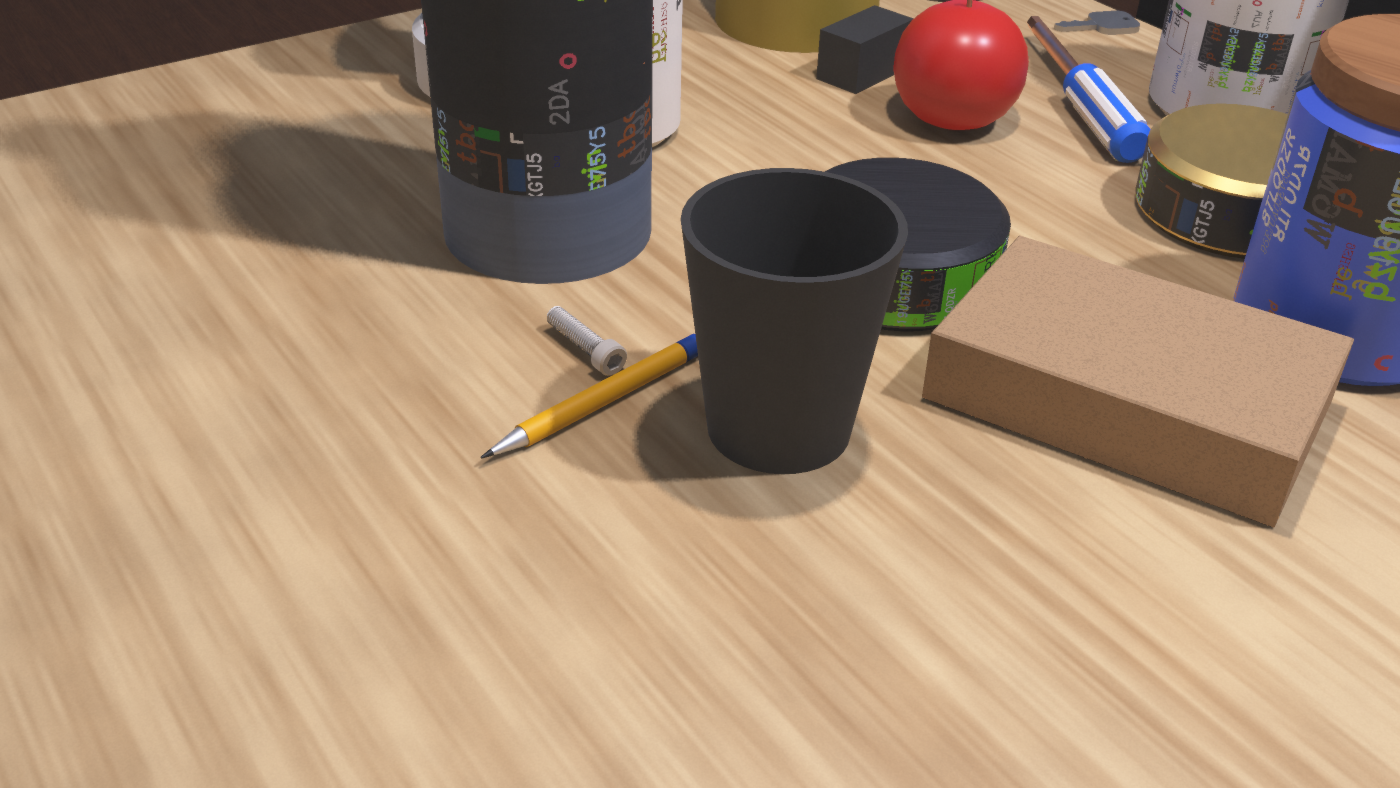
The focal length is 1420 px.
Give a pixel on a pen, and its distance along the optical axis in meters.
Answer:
[596, 396], 0.500 meters

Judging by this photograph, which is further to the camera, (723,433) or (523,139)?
(523,139)

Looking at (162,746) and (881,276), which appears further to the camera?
(881,276)

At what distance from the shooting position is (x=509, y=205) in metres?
0.551

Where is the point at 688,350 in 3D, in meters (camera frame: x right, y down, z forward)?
(-0.004, -0.016, 0.525)

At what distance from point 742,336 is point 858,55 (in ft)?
1.028

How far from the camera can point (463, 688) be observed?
15.79 inches

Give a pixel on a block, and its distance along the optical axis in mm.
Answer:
(860,49), 706 mm

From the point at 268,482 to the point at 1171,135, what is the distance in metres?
0.400

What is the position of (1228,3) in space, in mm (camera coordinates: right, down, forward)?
(242, -179, 651)

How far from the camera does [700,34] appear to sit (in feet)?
2.549

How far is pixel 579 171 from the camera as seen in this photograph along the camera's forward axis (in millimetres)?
545

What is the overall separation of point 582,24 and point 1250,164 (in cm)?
28.7

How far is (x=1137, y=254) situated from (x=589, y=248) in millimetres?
232

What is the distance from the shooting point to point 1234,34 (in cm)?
65.6

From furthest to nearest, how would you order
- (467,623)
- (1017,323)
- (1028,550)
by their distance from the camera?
1. (1017,323)
2. (1028,550)
3. (467,623)

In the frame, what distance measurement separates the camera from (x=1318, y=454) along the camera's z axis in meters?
0.495

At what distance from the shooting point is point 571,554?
0.446 m

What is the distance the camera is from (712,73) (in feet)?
2.416
